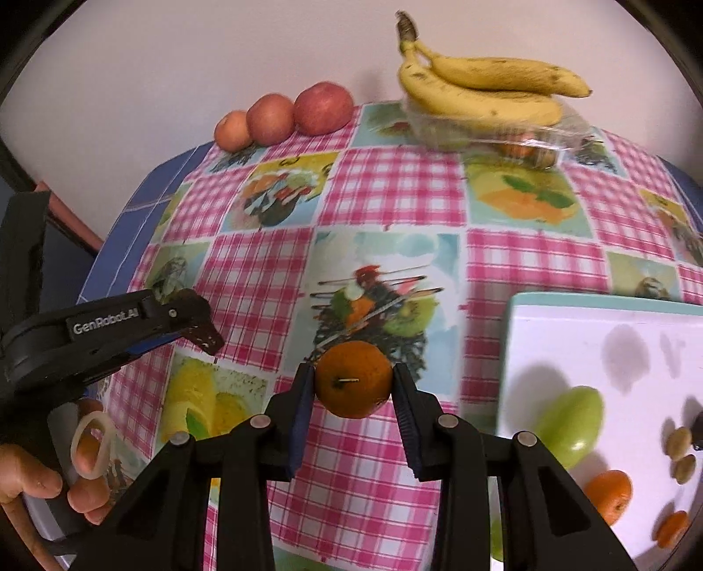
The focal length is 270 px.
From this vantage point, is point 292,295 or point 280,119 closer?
point 292,295

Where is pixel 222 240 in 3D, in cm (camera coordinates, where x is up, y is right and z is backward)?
(6.5, -13.5, -25.8)

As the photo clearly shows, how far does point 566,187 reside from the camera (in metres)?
0.176

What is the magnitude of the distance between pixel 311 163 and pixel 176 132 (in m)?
0.410

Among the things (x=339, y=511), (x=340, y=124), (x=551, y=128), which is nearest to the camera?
(x=339, y=511)

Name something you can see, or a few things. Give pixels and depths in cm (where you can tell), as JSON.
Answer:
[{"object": "white tray", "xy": [571, 334], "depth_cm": 13.3}, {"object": "orange tangerine", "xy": [354, 380], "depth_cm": 10.4}, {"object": "green fruit", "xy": [571, 424]}, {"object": "clear plastic pack", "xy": [497, 136]}]

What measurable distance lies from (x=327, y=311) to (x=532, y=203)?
0.631ft

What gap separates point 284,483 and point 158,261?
305 mm

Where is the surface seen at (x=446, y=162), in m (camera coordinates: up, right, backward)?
(0.135, 0.093, -0.224)

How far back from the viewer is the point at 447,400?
0.482ft

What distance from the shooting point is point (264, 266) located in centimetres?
22.6

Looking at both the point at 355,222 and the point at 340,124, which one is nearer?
the point at 355,222

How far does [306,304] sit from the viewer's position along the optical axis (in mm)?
199

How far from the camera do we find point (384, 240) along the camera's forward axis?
201mm

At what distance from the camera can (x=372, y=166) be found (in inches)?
9.53

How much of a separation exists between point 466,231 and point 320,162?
0.586 ft

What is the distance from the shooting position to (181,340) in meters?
0.220

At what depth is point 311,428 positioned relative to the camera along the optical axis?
0.160 metres
